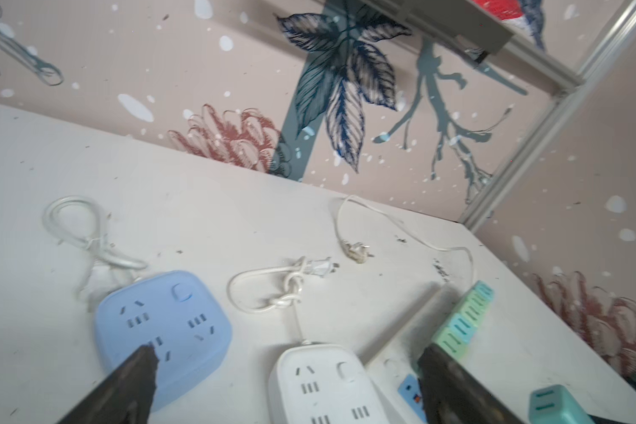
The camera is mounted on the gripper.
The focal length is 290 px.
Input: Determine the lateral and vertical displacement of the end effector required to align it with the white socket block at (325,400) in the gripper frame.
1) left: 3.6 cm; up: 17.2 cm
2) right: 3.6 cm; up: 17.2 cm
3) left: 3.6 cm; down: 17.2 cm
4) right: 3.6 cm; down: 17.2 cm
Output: 4)
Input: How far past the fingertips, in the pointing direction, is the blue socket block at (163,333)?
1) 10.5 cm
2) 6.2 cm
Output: 1)
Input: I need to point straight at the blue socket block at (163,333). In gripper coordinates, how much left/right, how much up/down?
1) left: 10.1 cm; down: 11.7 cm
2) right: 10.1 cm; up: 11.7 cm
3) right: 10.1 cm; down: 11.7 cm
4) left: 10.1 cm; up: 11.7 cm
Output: 1)
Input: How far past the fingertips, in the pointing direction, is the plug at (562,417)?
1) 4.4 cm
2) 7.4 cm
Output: 1)
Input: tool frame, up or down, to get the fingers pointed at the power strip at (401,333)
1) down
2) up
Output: 1)
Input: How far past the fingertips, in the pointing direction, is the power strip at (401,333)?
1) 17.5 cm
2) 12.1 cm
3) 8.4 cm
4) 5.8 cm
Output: 1)
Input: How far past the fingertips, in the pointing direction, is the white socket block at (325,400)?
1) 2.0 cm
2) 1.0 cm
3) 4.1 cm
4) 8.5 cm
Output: 4)
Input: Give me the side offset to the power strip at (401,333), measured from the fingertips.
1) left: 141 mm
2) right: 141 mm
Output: 2)
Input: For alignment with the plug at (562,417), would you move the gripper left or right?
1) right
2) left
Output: 1)
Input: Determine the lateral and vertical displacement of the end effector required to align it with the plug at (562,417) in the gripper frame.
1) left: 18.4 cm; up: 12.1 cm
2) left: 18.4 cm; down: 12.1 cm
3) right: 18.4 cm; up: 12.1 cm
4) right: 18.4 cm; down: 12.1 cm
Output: 4)
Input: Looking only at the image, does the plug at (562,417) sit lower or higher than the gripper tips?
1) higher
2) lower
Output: 2)
